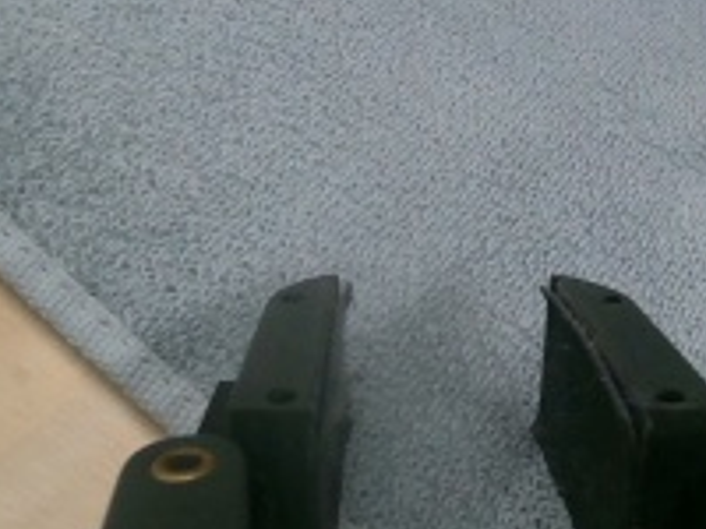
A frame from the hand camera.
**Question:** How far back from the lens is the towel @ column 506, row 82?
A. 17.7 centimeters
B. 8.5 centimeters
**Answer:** A.

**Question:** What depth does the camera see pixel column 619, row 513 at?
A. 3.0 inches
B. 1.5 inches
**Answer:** A.

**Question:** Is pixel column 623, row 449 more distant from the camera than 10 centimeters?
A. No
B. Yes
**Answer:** A.

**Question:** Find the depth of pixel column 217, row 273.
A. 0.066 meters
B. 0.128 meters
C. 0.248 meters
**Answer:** B.

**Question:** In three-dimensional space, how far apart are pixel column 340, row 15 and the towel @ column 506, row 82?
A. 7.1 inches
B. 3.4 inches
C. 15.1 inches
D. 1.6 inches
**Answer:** D.

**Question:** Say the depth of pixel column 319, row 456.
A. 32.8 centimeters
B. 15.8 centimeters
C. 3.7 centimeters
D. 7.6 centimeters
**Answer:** D.

